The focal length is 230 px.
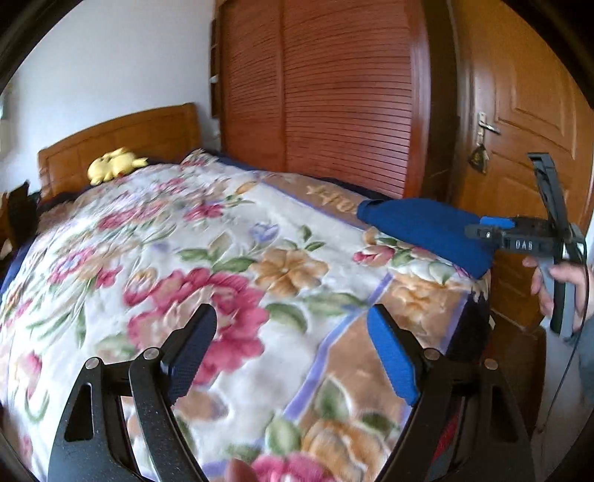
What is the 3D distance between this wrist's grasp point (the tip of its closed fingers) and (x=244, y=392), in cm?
19.3

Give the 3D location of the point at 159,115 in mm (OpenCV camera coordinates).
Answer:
(-1012, -1032, 1323)

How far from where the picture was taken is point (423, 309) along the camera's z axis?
0.323 m

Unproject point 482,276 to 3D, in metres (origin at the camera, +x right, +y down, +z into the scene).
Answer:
(0.367, 0.053, 0.326)

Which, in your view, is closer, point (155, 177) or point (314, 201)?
point (314, 201)

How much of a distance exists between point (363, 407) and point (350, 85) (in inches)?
35.09

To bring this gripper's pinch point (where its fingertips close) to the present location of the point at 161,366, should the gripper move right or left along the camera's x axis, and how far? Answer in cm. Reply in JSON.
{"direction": "left", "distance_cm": 4.6}

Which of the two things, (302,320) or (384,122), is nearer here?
(302,320)

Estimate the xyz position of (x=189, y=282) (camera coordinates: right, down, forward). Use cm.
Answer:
(-20.6, 6.8, 42.9)

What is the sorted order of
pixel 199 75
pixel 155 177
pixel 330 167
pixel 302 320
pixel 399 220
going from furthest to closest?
pixel 199 75, pixel 155 177, pixel 330 167, pixel 399 220, pixel 302 320

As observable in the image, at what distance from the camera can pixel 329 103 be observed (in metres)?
0.750

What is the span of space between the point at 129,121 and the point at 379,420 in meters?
1.995

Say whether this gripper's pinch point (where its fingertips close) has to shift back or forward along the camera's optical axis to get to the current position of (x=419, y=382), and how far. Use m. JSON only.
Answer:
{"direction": "back", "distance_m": 0.073}

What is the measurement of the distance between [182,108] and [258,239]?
1601mm

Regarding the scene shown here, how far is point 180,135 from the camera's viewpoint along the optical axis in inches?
58.47

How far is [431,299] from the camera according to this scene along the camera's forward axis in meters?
0.331

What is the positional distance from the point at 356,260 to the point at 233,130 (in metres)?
1.336

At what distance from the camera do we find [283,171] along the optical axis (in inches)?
44.45

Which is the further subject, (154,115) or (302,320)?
(154,115)

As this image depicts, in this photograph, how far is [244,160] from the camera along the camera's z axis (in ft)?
4.517

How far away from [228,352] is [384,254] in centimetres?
35.1

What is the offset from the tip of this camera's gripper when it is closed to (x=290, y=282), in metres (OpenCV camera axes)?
(-0.002, 0.027, 0.294)

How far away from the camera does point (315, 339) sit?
313 mm

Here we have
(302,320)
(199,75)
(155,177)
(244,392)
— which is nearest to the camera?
(244,392)

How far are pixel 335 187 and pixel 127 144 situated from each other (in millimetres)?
1550

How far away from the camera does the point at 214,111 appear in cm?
158.4

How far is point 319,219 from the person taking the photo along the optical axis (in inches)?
23.23
